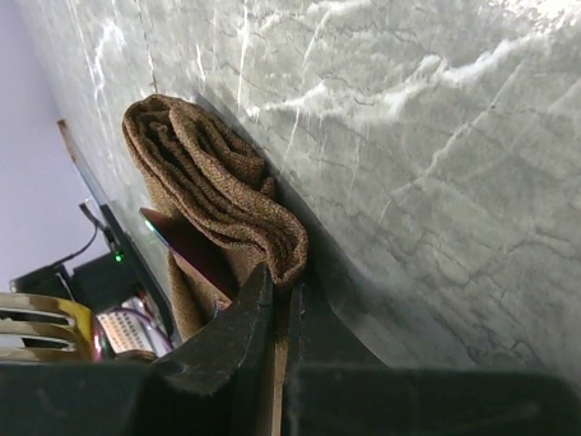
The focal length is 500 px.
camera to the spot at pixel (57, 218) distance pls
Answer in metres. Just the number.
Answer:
0.846
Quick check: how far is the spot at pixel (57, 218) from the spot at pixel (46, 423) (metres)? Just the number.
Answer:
0.896
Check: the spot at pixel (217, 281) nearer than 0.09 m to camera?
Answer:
Nope.
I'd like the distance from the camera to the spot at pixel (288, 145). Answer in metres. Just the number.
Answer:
0.128
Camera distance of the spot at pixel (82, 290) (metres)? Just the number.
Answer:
0.559
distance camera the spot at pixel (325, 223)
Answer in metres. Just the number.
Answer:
0.128
